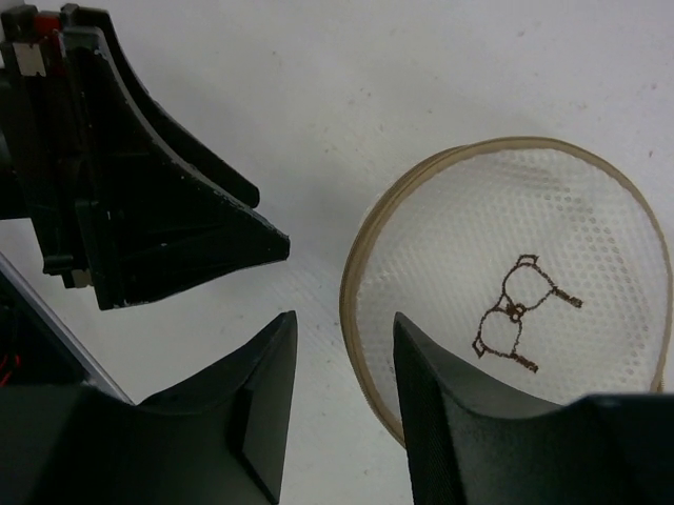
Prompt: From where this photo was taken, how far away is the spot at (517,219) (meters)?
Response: About 0.198 m.

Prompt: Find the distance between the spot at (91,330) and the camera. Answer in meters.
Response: About 0.390 m.

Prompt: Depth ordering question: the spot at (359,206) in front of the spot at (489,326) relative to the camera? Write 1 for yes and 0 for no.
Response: 0

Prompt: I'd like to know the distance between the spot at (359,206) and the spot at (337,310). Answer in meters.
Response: About 0.088 m.

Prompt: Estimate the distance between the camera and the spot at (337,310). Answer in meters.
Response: About 0.343 m.

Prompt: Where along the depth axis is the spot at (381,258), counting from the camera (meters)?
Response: About 0.196 m.

